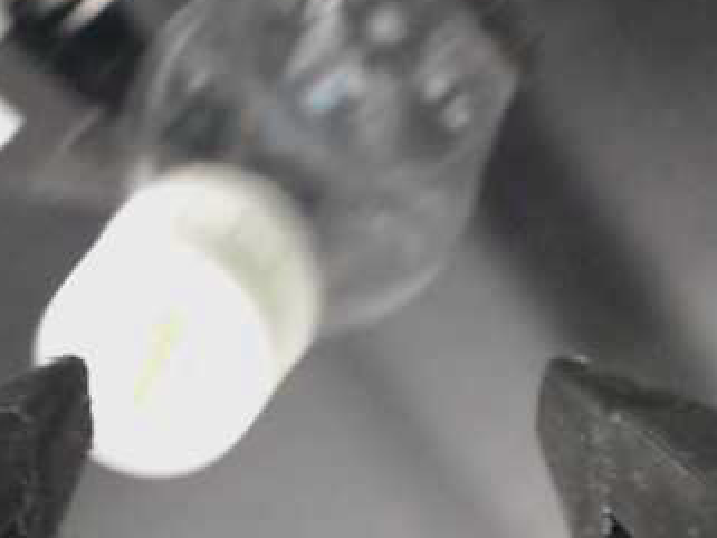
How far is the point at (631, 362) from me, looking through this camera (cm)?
It's about 40.2 centimeters away.
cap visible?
yes
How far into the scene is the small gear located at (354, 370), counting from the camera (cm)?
No small gear in view, so I can't say.
